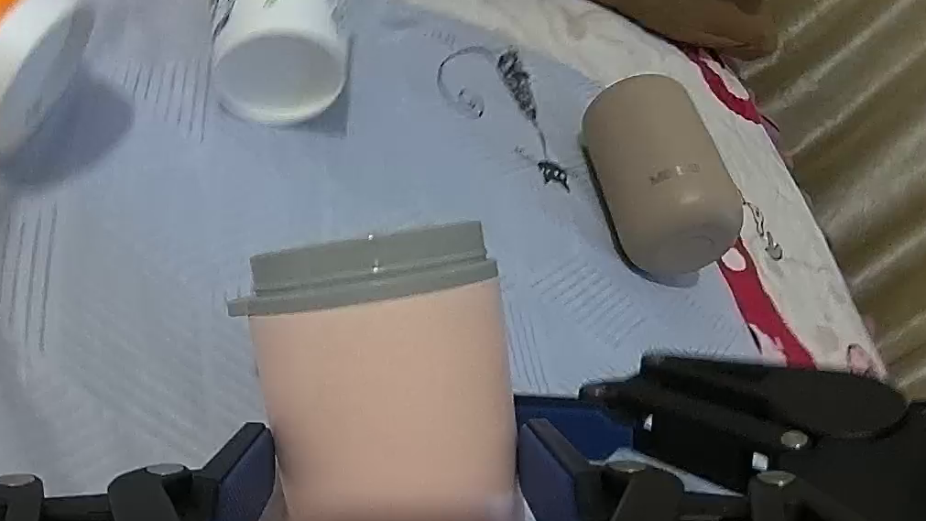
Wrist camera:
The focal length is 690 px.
Judging by true size rather than image size, which is smaller: the beige bottle or the grey lid? the grey lid
Taking the beige bottle as the fixed target, in which direction, right or left, must the grey lid travel within the frame? right
Which side of the image would the white leaf-print cup move toward on its way to the beige bottle, the left or the right? right
Does the grey lid lie closer to the camera than the beige bottle, or farther from it? closer
